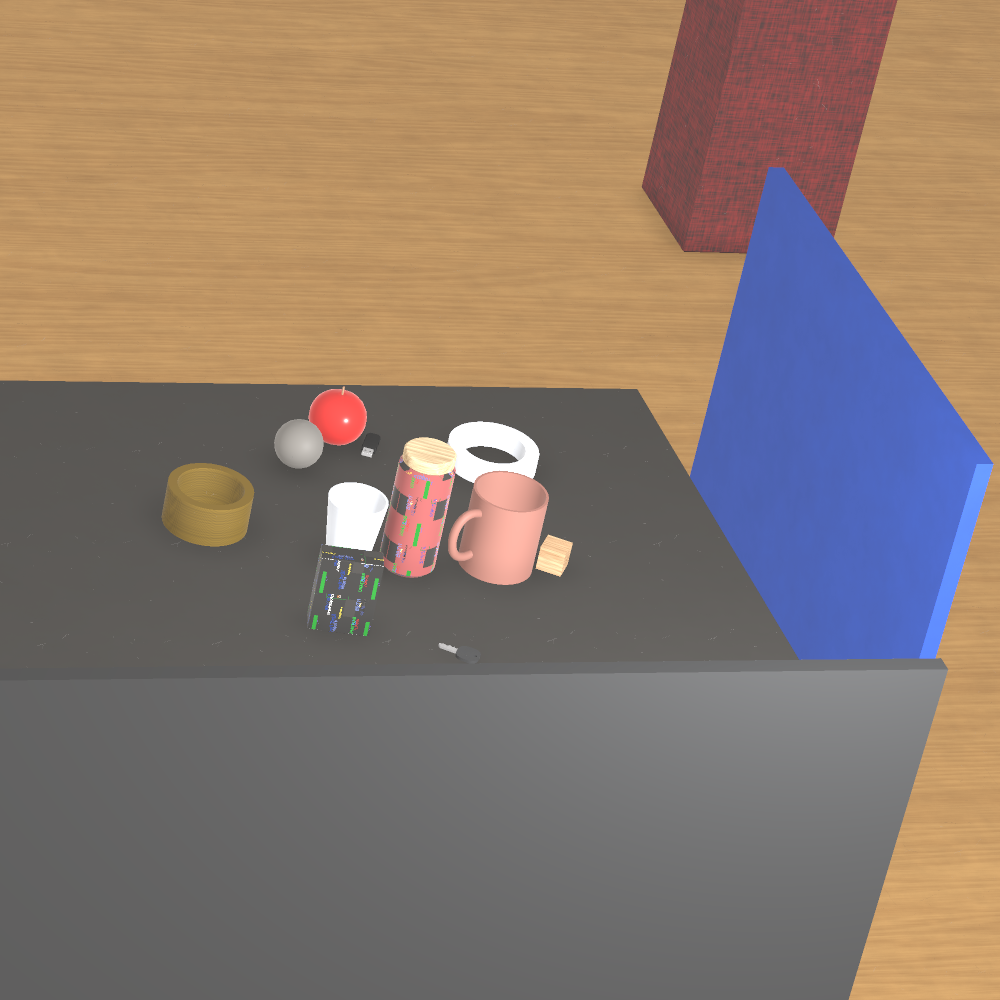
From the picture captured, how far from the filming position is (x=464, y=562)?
15.388 feet

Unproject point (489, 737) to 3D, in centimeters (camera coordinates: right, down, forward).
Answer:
(-1.1, 24.0, 421.5)

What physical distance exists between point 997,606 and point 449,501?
1929 millimetres

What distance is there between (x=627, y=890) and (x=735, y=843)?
0.124m

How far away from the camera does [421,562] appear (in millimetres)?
4643

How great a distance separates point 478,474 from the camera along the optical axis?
485.2 centimetres

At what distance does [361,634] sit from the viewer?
4.538 m

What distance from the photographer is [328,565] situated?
4.488m

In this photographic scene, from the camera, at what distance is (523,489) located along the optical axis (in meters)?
4.708

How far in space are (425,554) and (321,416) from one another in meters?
0.280

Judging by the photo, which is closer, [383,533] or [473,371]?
[383,533]

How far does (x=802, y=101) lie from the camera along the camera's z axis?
23.800 ft

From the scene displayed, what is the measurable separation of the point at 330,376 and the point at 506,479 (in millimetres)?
2069

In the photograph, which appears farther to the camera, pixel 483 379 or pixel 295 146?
pixel 295 146

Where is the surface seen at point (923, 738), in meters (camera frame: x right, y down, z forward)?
(0.446, 0.251, 4.390)

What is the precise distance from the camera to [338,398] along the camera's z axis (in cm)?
484.0

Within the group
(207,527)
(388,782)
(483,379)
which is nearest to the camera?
(388,782)

